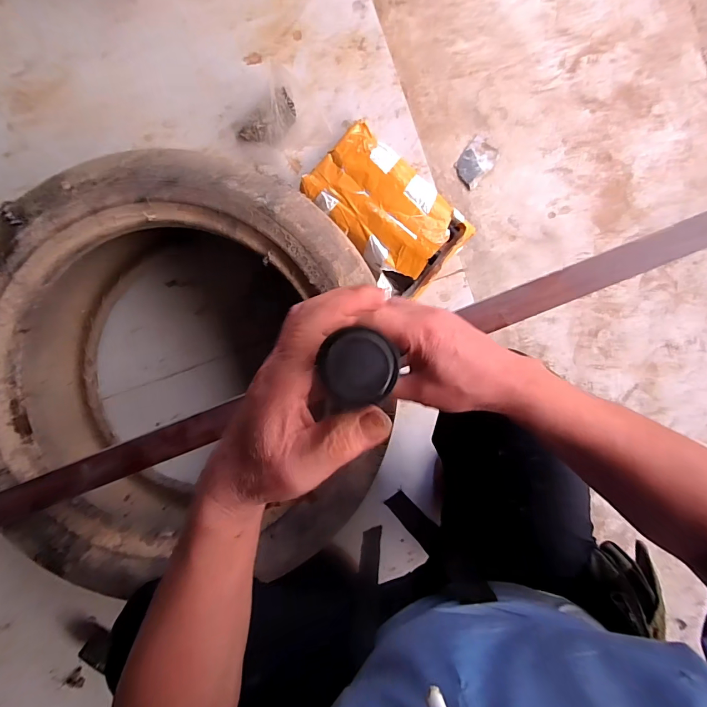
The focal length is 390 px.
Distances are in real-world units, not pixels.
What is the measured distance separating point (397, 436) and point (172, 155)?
582mm

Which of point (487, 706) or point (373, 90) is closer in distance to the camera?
point (487, 706)

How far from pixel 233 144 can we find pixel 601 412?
74.0cm

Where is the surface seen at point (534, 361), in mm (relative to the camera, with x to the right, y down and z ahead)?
(146, 6, 314)

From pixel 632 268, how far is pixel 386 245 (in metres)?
0.358

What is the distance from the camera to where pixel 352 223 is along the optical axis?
68.4cm

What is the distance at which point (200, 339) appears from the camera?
2.535ft

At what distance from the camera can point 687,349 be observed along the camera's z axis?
2.913 ft

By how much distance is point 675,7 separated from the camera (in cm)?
87.2

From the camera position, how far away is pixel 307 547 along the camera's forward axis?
51.9 centimetres

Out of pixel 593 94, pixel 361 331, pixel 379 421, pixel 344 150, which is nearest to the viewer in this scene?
pixel 361 331

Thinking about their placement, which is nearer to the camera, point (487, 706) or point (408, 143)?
point (487, 706)

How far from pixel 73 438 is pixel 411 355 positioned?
714 mm

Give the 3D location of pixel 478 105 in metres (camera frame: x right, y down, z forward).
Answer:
(0.263, -0.522, 0.822)

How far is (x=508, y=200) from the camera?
33.15 inches

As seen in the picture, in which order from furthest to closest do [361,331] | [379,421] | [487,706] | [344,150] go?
[344,150] → [487,706] → [379,421] → [361,331]

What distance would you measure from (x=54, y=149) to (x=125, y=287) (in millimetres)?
298

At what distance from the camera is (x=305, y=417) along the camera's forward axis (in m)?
0.223

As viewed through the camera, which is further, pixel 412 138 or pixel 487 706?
pixel 412 138

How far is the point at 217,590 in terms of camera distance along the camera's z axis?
250 mm

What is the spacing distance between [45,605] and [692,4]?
74.02 inches

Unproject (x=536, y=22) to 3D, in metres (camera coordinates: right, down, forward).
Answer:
(0.387, -0.702, 0.829)

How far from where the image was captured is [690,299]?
2.931 ft
